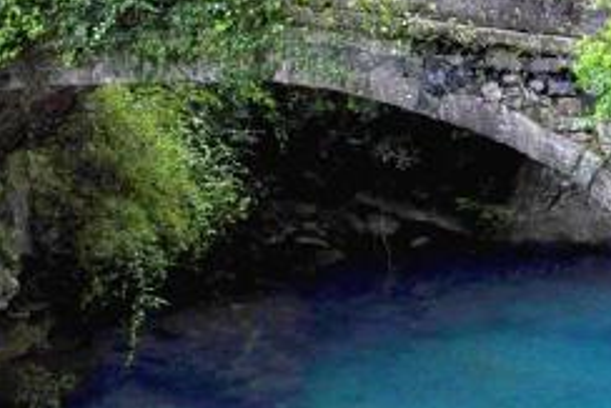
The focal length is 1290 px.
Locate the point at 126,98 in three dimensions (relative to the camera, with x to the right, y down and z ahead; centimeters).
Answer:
(-209, -123, 1494)

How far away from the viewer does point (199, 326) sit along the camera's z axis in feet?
53.9

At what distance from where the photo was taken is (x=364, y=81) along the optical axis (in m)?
9.78

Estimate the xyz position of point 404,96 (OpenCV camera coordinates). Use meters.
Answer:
(0.73, -0.79, 9.57)

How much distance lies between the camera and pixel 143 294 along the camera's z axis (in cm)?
1460

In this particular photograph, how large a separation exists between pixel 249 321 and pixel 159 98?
316cm

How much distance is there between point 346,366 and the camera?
15411 mm

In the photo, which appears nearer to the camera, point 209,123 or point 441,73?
point 441,73

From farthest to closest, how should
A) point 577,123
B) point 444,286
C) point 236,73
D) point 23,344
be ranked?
point 444,286 → point 23,344 → point 236,73 → point 577,123

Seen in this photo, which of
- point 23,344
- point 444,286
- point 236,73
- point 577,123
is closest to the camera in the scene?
point 577,123

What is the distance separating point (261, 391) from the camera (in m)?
14.7

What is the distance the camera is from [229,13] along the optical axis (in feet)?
33.5

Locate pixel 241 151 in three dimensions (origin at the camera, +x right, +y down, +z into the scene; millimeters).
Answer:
(-863, -708, 17327)

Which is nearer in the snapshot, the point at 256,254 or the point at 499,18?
the point at 499,18

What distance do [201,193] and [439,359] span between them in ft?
11.5

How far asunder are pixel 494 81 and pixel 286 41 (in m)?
1.88

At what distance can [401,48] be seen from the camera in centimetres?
951

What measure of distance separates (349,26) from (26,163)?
6.23 m

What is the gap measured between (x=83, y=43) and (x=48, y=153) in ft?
13.7

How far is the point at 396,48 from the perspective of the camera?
9535 mm

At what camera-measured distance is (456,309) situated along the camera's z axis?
1715 centimetres

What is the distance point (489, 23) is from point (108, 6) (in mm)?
3430
